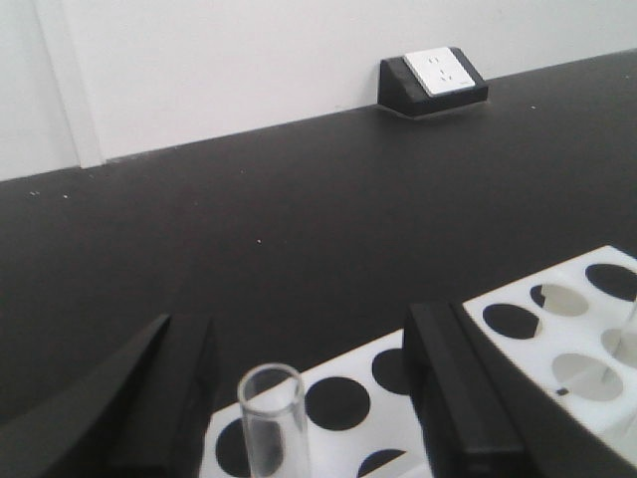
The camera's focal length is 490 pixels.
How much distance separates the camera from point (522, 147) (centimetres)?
60.2 centimetres
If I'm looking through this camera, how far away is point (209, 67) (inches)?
25.1 inches
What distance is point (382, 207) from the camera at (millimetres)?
488 millimetres
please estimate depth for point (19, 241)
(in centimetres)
46.1 centimetres
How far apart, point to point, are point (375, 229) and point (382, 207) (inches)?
1.6 inches
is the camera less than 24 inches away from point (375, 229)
yes
